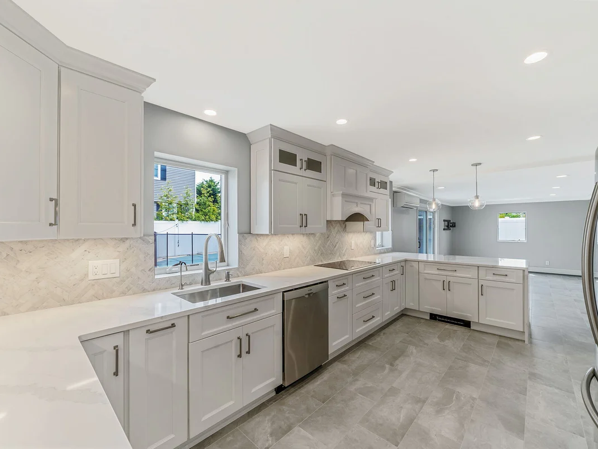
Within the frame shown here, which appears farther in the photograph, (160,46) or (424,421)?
(424,421)

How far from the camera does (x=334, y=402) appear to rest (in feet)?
7.35

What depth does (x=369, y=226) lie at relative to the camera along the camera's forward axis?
4.36 m

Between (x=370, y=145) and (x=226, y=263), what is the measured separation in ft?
7.33

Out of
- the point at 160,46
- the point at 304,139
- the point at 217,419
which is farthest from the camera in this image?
the point at 304,139

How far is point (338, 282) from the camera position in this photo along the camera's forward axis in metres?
2.97

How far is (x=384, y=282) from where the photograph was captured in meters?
3.78

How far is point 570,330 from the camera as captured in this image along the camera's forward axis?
12.0 feet

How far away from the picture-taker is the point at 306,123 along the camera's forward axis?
2.71 m

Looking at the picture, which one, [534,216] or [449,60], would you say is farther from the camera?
[534,216]

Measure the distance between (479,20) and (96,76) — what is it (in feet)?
7.09

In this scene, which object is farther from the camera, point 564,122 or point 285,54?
point 564,122

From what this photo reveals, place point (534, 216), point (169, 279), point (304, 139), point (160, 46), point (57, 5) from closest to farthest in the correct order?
point (57, 5) → point (160, 46) → point (169, 279) → point (304, 139) → point (534, 216)

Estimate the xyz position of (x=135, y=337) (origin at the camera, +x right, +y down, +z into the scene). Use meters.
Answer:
(-0.91, 0.63, 1.56)

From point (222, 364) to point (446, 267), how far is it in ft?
11.2

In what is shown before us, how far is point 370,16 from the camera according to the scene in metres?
1.33

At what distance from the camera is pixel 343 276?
3.04m

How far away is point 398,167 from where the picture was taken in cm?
451

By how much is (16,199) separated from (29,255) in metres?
0.62

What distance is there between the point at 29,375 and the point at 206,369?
1025 mm

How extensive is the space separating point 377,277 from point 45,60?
11.6 ft

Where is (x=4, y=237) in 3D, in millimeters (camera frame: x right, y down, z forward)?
(-1327, 61, 1281)

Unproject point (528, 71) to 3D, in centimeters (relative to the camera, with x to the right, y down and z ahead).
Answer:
(152, -101, 176)
